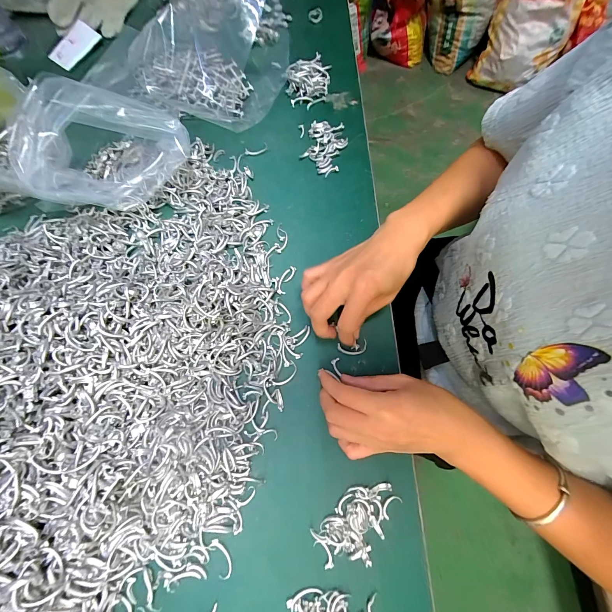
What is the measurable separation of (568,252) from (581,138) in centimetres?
7.5

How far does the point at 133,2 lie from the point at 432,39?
152.6 centimetres

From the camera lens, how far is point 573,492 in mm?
241

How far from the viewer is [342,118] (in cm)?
40.5

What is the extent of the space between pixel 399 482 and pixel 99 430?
0.906 feet

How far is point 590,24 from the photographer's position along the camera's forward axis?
3.827ft

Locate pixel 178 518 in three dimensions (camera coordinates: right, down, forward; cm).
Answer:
(-11.4, 19.1, 26.2)

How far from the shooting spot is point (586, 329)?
0.172 meters

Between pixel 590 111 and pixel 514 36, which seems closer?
pixel 590 111

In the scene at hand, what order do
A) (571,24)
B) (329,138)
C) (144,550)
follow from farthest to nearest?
(571,24)
(329,138)
(144,550)

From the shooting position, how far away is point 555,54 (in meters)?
1.290

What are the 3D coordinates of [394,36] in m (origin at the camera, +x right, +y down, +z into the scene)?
(0.422, -1.280, 1.390)

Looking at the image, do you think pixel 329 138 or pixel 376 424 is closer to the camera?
pixel 376 424

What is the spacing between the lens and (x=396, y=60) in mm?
1483

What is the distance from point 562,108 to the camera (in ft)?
0.653

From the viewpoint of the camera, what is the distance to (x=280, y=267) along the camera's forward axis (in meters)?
0.341

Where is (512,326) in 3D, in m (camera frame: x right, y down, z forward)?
(0.147, 0.015, 0.209)

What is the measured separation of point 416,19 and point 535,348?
182.8cm

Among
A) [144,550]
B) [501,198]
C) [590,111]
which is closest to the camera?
[590,111]

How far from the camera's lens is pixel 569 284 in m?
0.181

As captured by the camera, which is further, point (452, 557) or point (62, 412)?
point (452, 557)

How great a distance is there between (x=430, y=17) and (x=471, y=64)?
0.303 meters

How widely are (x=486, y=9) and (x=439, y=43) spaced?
7.92 inches
